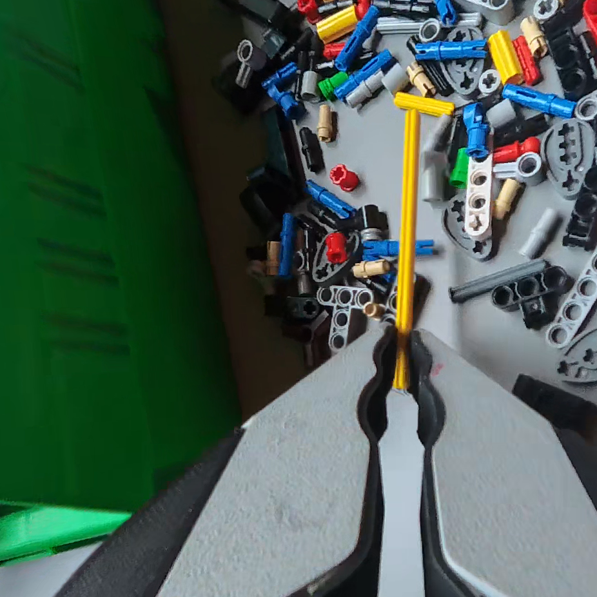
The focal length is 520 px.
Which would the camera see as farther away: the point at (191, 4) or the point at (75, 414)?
the point at (191, 4)
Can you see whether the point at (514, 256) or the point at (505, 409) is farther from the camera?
the point at (514, 256)
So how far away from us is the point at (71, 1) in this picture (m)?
approx. 0.220 m
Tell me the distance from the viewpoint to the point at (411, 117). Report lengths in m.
approx. 0.161 m
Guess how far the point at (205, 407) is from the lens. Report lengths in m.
approx. 0.194 m
